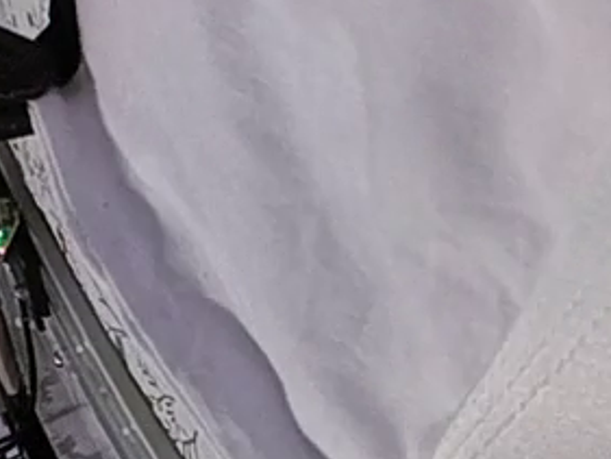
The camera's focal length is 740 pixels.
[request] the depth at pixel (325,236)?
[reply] approx. 111 millimetres
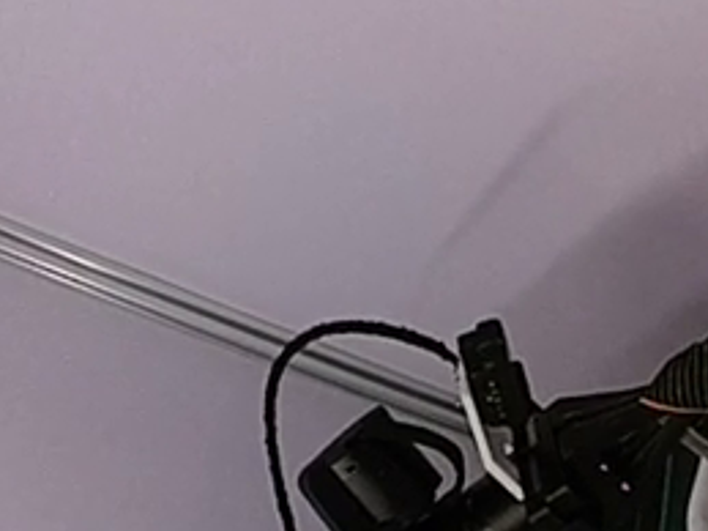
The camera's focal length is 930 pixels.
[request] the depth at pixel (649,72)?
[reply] approx. 531 millimetres
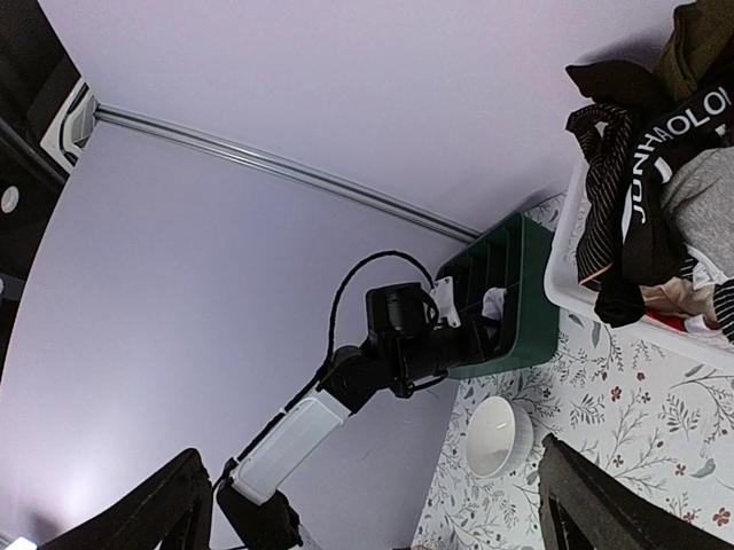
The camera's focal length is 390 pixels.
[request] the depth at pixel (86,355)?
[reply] approx. 628 millimetres
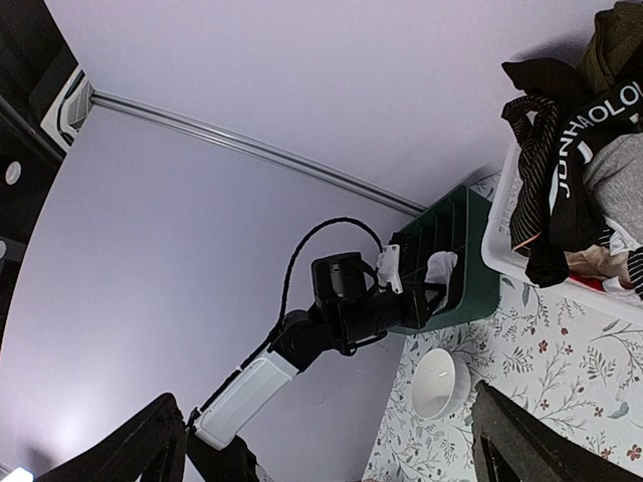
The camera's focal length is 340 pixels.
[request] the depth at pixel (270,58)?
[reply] approx. 499 millimetres
